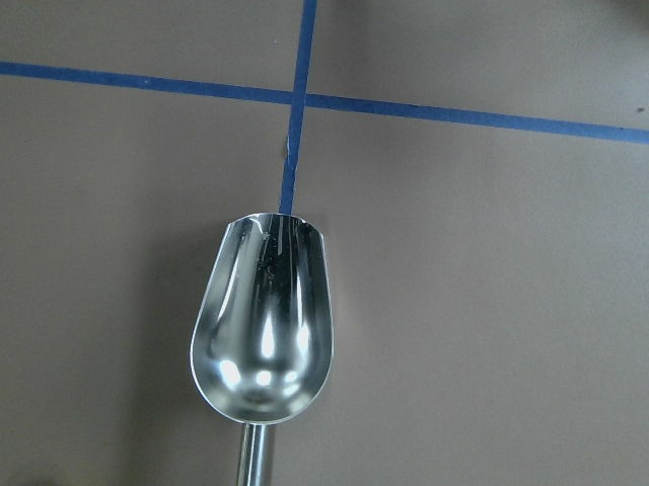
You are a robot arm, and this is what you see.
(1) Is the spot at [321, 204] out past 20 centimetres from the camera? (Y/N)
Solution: Y
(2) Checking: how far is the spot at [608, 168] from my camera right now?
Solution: 36 centimetres
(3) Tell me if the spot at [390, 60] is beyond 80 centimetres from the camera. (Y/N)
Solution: N
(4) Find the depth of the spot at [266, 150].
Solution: 36 centimetres
